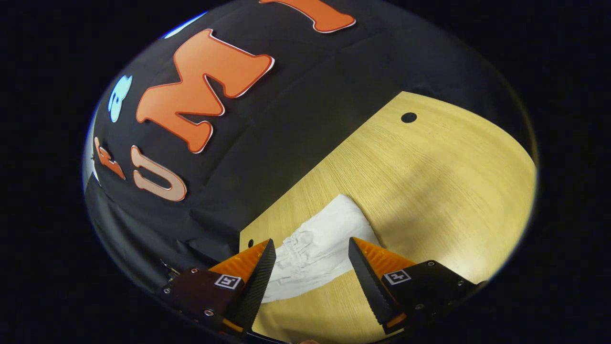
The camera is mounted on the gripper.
Distance of the trousers located at 324,239 from the lens? No need to be exact. Reply in plain English.
Answer:
Maybe 13 inches.
Pixel 202,163 vs pixel 298,83: how much deeper into the scene is the first? No need to be exact. Reply in plain English.
Answer:
Close to 3 inches.
For this image, determine the depth of pixel 257,225. No need to be exact. Reply in plain English.
Answer:
The depth is 25 inches.
hey which is further back, pixel 294,272 or pixel 254,190
Reply in plain English.
Answer:
Pixel 254,190 lies farther out.
